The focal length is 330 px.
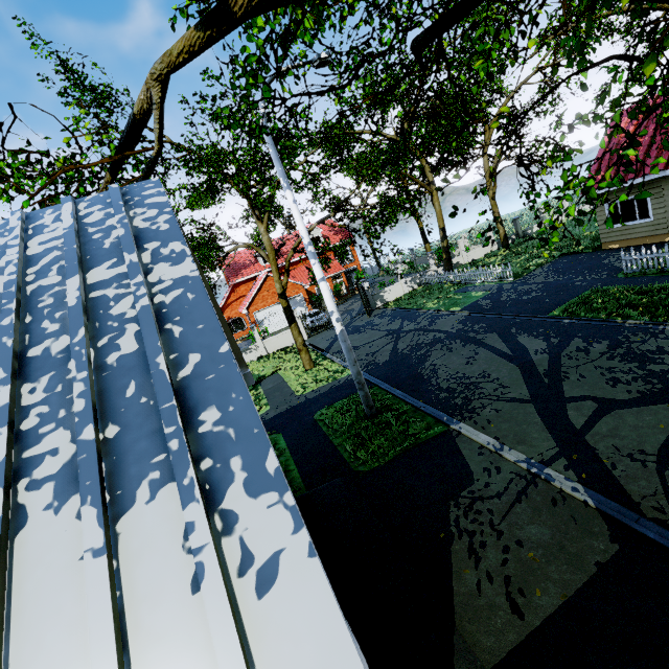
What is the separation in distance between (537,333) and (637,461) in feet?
22.9

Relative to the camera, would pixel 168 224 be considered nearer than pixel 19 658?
No

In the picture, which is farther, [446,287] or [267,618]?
[446,287]

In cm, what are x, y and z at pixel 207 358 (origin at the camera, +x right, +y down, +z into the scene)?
(-88, 16, 233)

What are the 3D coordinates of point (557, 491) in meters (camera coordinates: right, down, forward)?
(3.96, 2.79, 5.94)

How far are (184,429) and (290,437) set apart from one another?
9697mm

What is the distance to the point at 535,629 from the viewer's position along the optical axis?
414cm

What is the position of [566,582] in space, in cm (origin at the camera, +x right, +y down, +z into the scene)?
(313, 335, 452)

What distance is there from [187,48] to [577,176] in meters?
5.50

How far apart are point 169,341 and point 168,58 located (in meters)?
3.85

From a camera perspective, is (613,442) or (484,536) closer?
(484,536)

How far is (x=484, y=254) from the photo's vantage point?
30641 millimetres

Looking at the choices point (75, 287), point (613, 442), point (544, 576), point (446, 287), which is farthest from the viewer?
point (446, 287)

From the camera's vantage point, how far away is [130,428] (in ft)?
6.72

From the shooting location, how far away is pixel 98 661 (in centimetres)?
139

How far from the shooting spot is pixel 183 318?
2555 millimetres

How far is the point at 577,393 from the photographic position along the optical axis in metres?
8.25

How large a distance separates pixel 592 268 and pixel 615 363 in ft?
33.0

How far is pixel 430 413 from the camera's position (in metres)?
9.73

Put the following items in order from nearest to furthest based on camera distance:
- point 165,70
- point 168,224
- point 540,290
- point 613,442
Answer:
1. point 168,224
2. point 165,70
3. point 613,442
4. point 540,290

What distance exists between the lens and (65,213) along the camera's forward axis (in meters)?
3.36

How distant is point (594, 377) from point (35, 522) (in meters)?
10.7

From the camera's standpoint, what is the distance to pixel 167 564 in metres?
1.62
